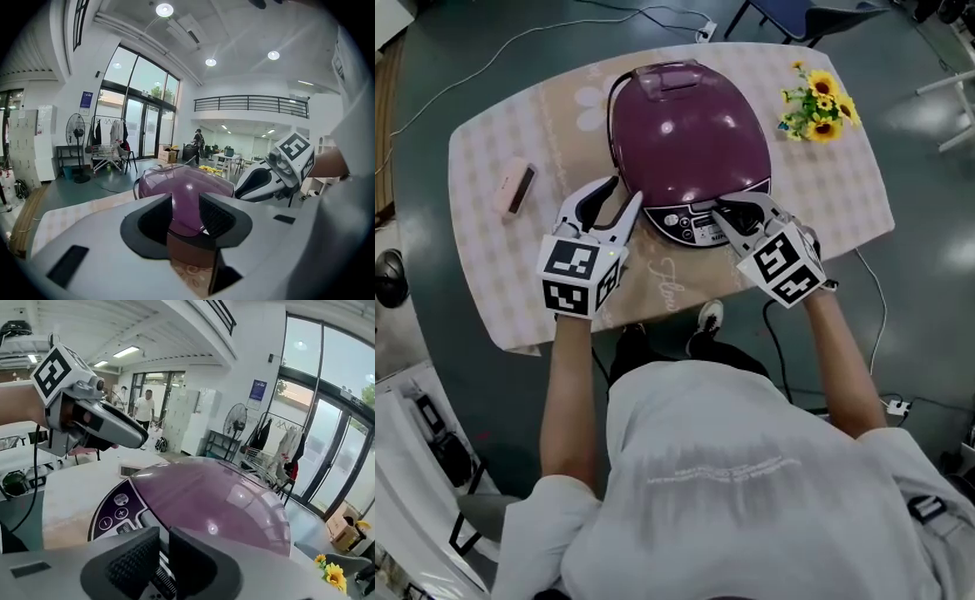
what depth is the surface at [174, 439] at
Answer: I'd say 364cm.
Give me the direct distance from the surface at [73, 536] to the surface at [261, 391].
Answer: Close to 348cm.
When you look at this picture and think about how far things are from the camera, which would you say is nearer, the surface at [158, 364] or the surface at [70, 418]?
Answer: Pretty sure it's the surface at [70, 418].
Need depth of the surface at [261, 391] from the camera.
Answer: 262cm.
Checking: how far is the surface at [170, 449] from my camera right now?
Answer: Close to 376cm.
